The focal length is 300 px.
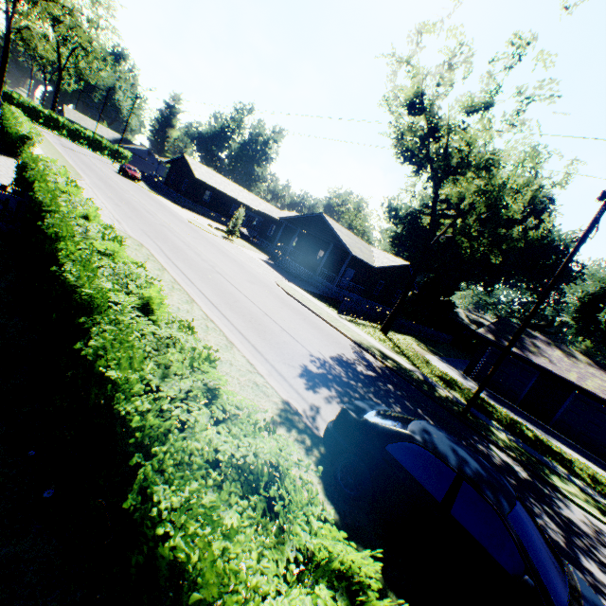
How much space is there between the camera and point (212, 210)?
4738cm

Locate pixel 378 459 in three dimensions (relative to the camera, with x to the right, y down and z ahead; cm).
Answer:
(122, 255, 493)

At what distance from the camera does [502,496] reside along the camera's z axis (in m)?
4.38

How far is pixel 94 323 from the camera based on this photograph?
3.71 meters

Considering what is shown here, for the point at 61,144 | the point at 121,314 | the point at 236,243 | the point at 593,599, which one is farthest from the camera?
the point at 61,144

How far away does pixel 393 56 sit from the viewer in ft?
63.8

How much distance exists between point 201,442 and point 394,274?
34153mm

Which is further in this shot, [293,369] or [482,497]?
[293,369]

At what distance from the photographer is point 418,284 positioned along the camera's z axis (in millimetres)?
54062

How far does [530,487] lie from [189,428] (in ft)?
38.7

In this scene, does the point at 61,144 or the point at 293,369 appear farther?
the point at 61,144

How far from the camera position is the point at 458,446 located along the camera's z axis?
524 centimetres

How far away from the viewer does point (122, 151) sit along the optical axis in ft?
207

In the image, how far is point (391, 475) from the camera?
4750 millimetres

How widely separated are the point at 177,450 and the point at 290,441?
102 cm

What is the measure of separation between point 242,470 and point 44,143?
4289 centimetres

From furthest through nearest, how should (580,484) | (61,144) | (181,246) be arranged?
(61,144), (181,246), (580,484)

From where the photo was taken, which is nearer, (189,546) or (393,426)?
(189,546)

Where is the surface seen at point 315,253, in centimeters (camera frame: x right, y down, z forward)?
(155, -602, 3672)

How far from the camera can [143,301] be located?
172 inches

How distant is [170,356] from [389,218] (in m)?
49.1

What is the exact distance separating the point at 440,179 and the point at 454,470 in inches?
886

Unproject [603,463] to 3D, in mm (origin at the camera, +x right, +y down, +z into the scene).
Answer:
(18278, 9758, 18422)
